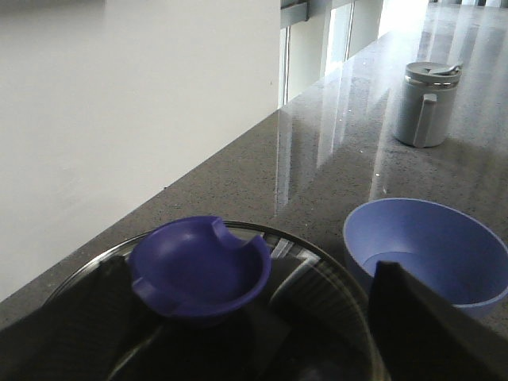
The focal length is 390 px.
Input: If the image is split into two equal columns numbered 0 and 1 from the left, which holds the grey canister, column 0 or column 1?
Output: column 1
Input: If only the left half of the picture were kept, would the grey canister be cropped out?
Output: yes
